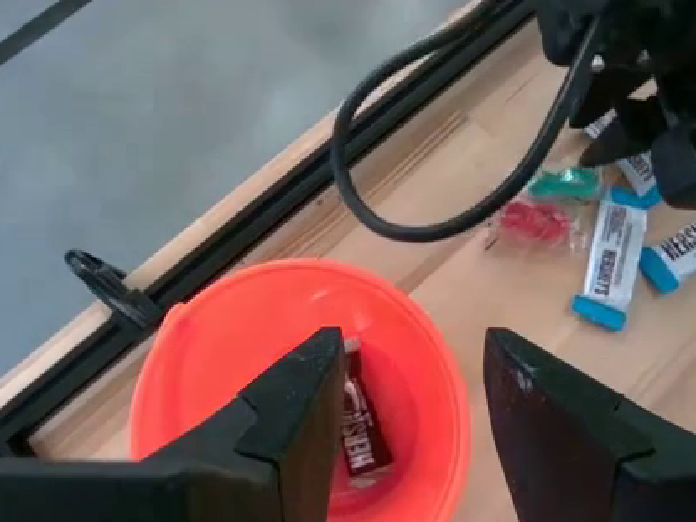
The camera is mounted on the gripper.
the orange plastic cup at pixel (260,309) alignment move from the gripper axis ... 6.4 cm to the left, then 5.6 cm down
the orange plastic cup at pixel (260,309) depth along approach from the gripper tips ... 14.2 cm
